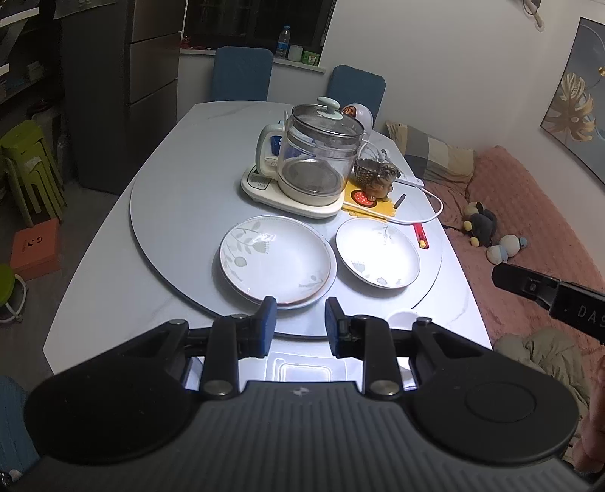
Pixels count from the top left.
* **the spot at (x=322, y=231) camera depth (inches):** 23.6
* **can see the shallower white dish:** Yes
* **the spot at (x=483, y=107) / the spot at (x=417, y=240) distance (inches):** 67.8
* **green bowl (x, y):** No green bowl in this image
